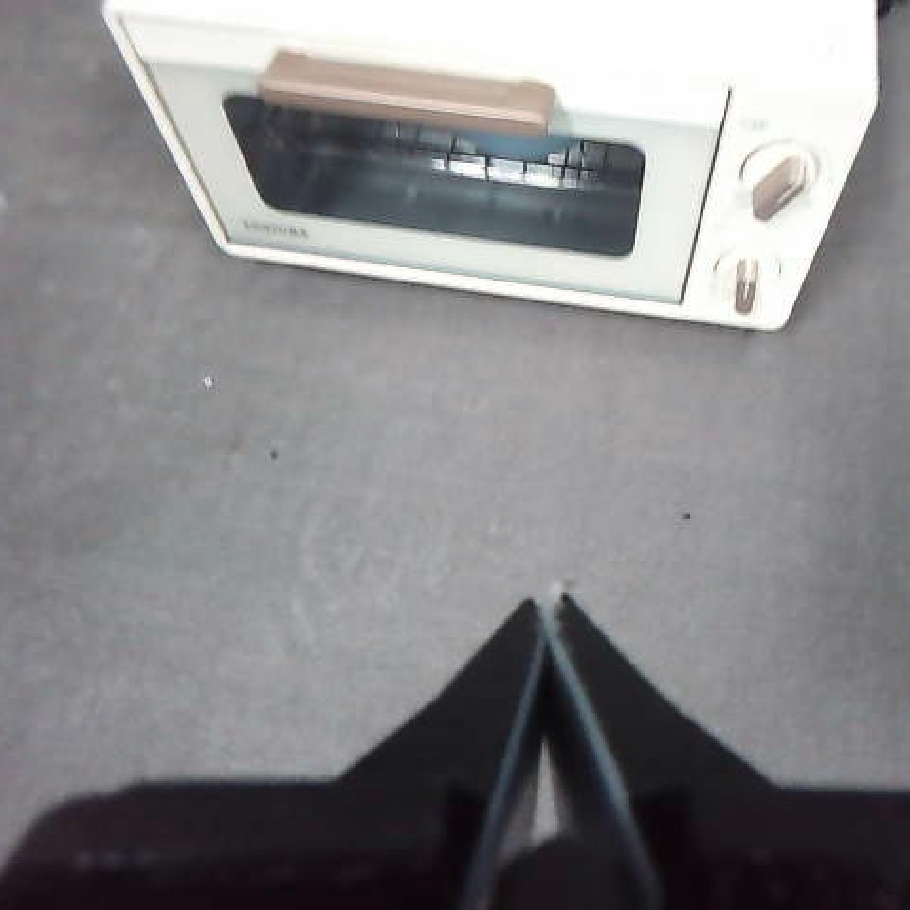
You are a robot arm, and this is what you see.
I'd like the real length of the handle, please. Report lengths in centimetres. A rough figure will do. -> 13
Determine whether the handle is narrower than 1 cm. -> no
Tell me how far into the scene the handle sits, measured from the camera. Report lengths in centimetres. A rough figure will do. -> 39
